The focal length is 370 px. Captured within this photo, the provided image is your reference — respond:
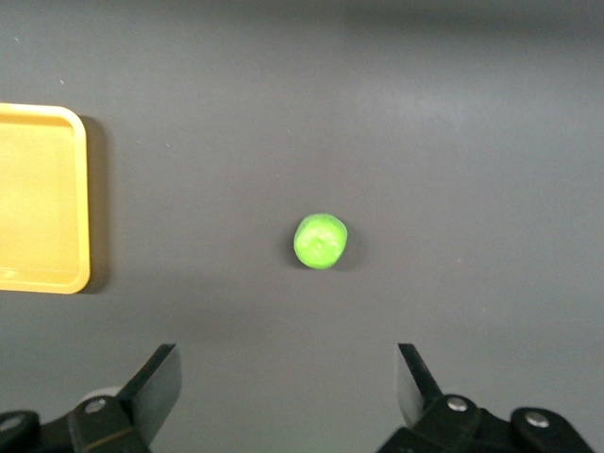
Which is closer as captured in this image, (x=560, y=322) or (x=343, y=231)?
(x=343, y=231)

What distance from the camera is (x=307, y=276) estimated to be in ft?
1.794

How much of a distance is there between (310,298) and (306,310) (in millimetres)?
21

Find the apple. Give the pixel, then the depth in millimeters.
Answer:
[321, 243], 462 millimeters

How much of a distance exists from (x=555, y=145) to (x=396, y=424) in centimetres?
48.1

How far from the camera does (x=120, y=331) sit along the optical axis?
1.860 ft

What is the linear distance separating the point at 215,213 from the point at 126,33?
0.277m

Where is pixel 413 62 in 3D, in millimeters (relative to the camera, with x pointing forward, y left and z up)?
(499, -150, 227)

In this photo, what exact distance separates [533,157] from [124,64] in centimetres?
59.2

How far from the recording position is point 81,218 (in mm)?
522

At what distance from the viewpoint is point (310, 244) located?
46.3 centimetres

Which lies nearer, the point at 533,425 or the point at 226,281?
the point at 533,425

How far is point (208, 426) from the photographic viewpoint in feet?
1.928

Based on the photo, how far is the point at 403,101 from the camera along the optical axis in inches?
19.95

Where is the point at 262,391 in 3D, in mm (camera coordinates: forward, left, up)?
(576, 66, -258)

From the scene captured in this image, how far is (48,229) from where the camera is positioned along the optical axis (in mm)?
545

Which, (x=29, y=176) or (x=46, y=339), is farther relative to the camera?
(x=46, y=339)

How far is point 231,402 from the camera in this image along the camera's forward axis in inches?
22.84
